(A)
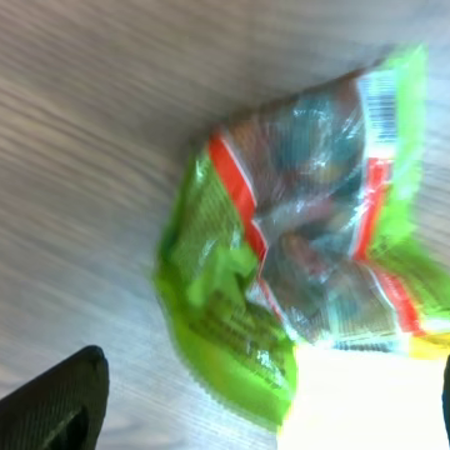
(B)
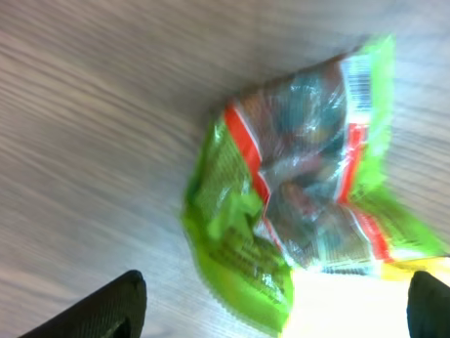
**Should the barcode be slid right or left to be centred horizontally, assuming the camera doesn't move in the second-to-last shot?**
Left.

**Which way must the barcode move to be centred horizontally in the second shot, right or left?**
Left.

